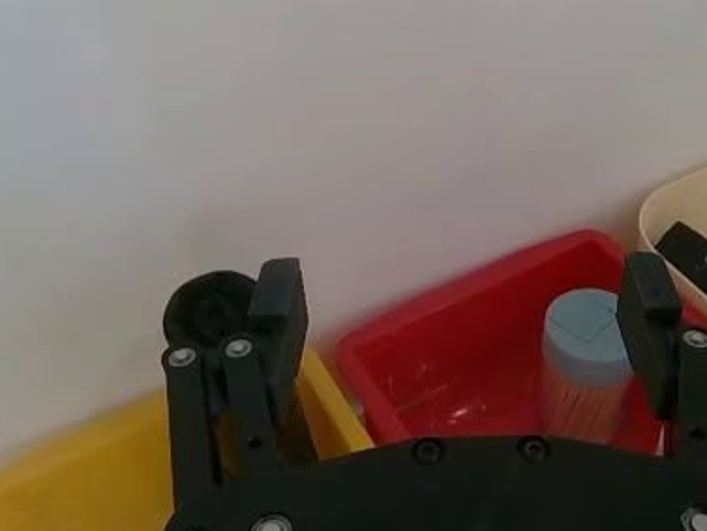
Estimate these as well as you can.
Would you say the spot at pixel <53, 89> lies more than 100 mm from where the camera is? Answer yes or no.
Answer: yes
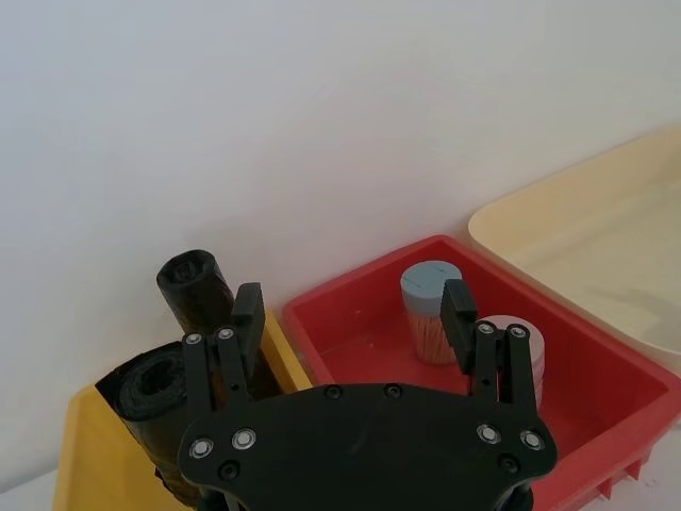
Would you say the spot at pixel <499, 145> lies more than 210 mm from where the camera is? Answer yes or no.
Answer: yes
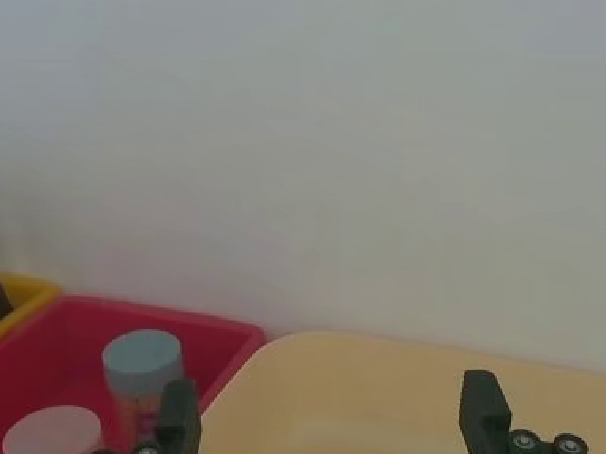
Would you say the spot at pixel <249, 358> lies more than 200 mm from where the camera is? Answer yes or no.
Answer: yes
